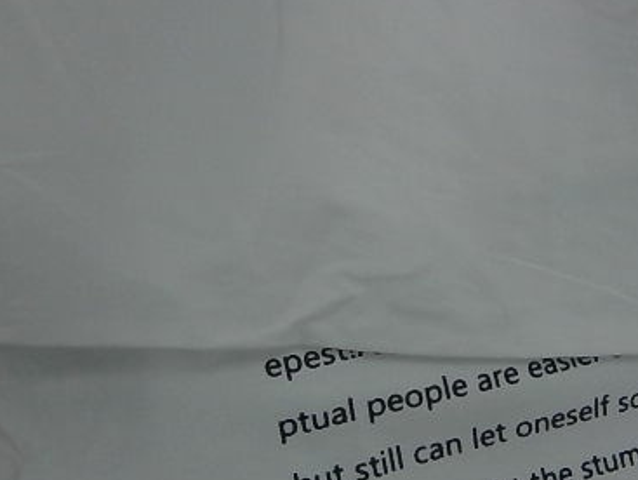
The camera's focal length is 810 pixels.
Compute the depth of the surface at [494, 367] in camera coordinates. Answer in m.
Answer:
0.309m
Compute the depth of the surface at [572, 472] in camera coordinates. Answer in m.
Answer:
0.309m
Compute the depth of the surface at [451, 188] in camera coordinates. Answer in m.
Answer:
0.322m
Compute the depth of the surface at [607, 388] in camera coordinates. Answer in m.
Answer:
0.316m
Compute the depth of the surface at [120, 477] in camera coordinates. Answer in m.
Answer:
0.279m
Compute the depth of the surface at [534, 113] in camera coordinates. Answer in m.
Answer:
0.336m
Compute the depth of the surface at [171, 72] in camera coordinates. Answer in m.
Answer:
0.311m
